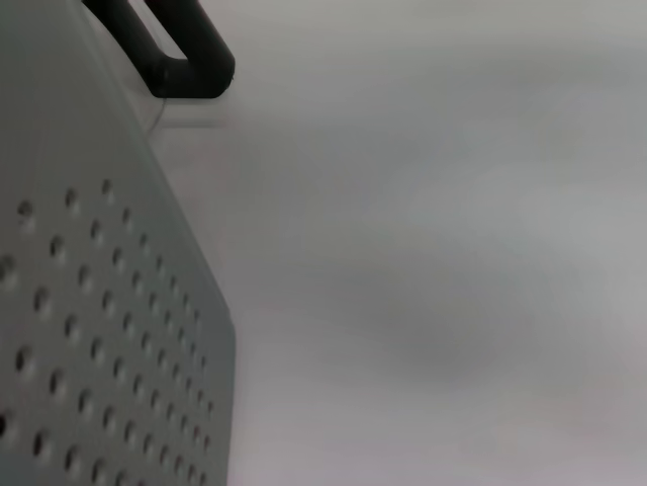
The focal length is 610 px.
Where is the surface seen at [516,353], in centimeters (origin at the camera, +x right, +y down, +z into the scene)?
(6.9, 3.7, 21.6)

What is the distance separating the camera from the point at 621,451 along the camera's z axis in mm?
195

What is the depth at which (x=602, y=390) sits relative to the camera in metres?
0.206

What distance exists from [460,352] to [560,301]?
0.041 meters

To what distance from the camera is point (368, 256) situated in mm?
244

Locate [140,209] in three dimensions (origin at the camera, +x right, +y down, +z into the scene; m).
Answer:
(-0.040, -0.009, 0.141)

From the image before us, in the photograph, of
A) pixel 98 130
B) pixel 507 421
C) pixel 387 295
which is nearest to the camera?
pixel 98 130

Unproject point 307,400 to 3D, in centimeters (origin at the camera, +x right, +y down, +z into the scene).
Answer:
(-0.3, 5.4, 21.7)

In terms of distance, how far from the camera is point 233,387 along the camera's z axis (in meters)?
0.212

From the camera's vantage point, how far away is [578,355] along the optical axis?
21.2 centimetres

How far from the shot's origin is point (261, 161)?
10.95 inches

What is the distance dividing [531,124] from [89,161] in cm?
20.5

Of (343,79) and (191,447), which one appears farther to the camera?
(343,79)

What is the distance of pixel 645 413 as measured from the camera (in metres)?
0.200

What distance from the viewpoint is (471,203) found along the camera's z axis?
0.822ft

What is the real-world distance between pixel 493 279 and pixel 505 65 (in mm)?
115

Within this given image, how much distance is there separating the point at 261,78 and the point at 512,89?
119 millimetres

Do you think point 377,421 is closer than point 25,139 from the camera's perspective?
No

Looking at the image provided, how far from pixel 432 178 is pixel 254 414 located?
0.395ft

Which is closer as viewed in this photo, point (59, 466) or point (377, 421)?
point (59, 466)

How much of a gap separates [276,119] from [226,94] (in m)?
0.033

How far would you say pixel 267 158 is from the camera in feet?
0.914

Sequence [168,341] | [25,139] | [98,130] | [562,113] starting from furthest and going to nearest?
[562,113], [168,341], [98,130], [25,139]
